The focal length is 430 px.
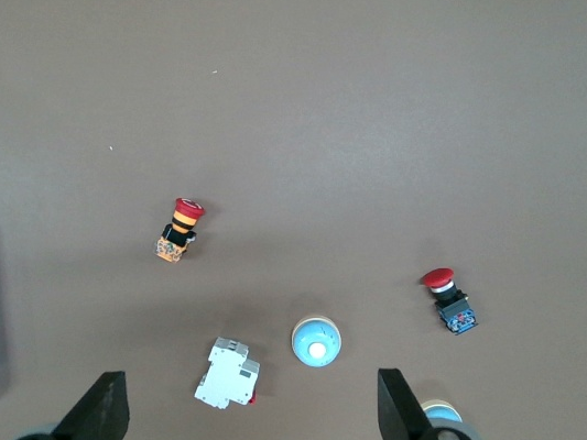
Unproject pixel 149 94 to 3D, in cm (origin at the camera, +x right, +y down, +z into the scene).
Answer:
(-18.6, -16.2, 54.2)

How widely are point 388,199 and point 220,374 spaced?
307 millimetres

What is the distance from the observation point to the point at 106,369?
1.865 feet

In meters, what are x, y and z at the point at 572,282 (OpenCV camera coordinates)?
(0.358, 0.080, 0.555)

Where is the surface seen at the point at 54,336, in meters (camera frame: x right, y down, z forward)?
(-0.326, 0.158, 0.565)

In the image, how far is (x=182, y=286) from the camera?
560mm

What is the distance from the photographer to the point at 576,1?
0.530m

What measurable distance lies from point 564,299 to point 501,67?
1.010ft

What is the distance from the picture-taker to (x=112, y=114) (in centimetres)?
54.4

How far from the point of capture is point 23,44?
1.763 ft

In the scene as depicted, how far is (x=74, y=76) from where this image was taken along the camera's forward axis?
540 millimetres

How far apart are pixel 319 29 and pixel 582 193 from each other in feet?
1.282

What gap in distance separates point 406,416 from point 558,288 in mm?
539

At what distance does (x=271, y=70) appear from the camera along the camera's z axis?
1.769ft

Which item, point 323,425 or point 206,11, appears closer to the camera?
point 206,11

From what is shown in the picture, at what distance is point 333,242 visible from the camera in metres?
0.555

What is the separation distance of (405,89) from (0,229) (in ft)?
1.845

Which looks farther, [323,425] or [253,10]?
[323,425]

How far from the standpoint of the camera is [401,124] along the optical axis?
1.782 ft

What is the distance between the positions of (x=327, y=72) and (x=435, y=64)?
0.135m
